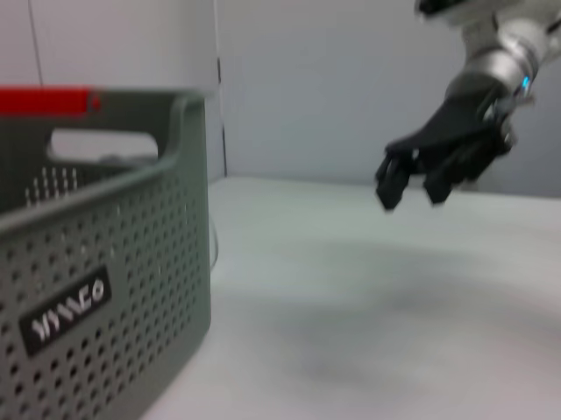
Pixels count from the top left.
Question: In this image, is the point at <115, 171> over 60 cm away from the camera? (Y/N)
Answer: N.

Question: what is distance of the point at <110, 115> to the camera
Answer: Along the camera's viewing axis, the point at <110, 115> is 43.7 cm out.

Question: I need to know if the point at <495, 193> is closer than 40 cm to the camera. (Y/N)
Answer: N.

Question: Need the farther of the point at <31, 346> and the point at <388, 220> from the camera.
Answer: As for the point at <31, 346> and the point at <388, 220>, the farther away is the point at <388, 220>.

Question: Estimate depth: the point at <243, 166>.
Answer: From the viewpoint of this photo, the point at <243, 166> is 93.6 cm away.

Question: How far does the camera sit from the point at <308, 118>?
Answer: The camera depth at the point at <308, 118> is 86.9 cm.

Question: What's the 3D distance the point at <388, 220> to the point at <243, 166>?
Answer: A string stretched from the point at <388, 220> to the point at <243, 166> would measure 33.6 cm.

